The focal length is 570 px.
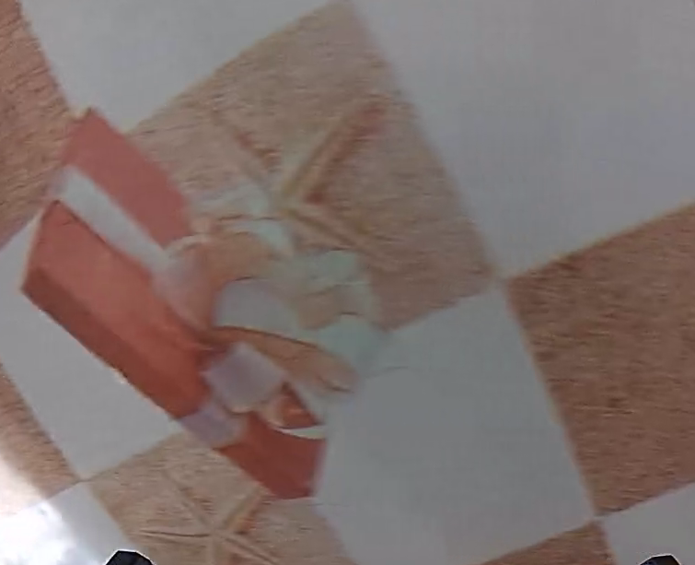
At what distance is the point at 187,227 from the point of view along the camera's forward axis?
0.128 m

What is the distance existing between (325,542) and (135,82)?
130mm

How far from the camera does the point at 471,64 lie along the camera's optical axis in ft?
0.354

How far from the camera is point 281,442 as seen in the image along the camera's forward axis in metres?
0.140

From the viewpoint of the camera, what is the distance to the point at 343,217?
0.400 ft

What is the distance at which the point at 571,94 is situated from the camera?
106 millimetres

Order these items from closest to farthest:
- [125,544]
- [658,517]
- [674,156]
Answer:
[674,156], [658,517], [125,544]

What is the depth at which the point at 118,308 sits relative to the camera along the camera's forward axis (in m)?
0.137

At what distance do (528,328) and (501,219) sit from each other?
1.00 inches

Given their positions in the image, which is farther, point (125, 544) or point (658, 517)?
point (125, 544)

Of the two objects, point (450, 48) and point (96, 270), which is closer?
point (450, 48)

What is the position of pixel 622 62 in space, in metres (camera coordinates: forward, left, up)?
(0.100, -0.054, 0.047)

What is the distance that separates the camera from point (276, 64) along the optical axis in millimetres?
114

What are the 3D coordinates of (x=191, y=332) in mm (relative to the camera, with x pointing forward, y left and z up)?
(135, 38, -11)

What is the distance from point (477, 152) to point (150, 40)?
0.250 ft

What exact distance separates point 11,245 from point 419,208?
108 millimetres

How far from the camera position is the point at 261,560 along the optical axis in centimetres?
15.4

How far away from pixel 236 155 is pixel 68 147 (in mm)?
45

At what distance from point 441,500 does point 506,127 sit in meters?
0.093

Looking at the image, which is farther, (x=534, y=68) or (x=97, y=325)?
(x=97, y=325)

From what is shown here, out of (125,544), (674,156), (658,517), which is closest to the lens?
(674,156)

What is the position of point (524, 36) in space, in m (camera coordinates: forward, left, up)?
(0.104, -0.034, 0.051)

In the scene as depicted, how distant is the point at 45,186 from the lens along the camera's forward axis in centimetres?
13.0
